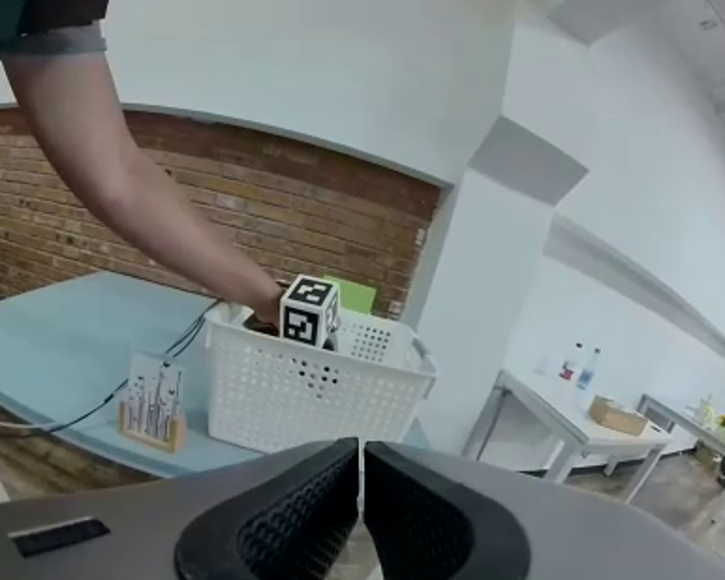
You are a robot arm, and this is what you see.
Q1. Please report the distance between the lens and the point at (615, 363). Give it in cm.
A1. That's 144.5 centimeters.

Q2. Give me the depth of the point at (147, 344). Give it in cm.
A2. Close to 59.9 centimeters.

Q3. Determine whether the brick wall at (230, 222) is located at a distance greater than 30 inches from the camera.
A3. Yes.

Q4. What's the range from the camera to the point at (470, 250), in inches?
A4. Close to 38.2 inches.

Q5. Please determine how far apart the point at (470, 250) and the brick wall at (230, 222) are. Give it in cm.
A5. Approximately 90.3 centimeters.

